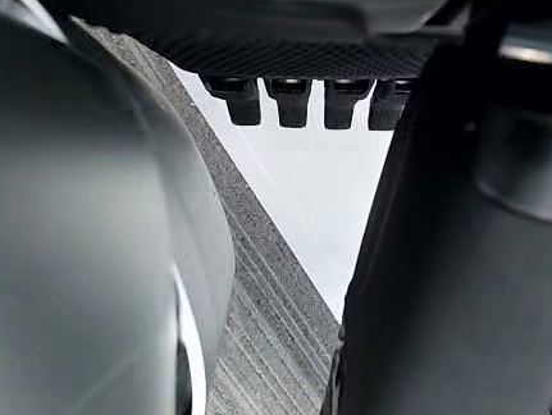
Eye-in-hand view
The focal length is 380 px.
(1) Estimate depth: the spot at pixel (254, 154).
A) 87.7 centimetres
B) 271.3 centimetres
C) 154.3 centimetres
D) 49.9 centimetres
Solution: D)
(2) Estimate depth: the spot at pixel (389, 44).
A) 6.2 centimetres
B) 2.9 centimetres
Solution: A)
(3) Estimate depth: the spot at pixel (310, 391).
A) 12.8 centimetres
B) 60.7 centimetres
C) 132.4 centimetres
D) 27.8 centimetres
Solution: B)
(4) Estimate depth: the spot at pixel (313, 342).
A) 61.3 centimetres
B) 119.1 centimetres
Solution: A)
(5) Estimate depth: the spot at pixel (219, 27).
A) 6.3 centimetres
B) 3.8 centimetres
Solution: A)
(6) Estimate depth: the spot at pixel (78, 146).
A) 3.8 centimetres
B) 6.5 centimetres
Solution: B)
